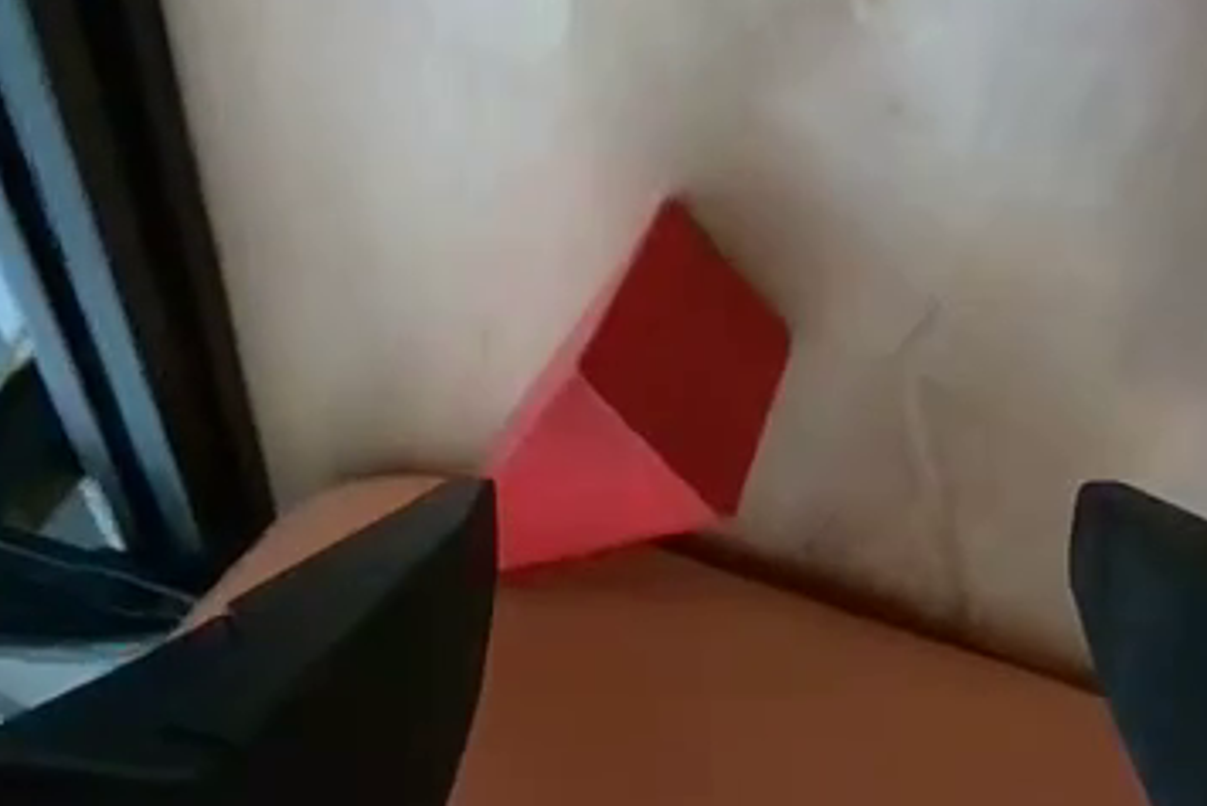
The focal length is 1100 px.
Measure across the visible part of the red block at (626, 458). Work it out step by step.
True size ~ 4.2 cm
Opposite edges: (551, 563), (749, 287)
Apparent size = sqrt((749 - 551)**2 + (563 - 287)**2) = 340 px
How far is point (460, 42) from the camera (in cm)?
12.2
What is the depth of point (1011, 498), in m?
0.15
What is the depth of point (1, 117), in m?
0.13
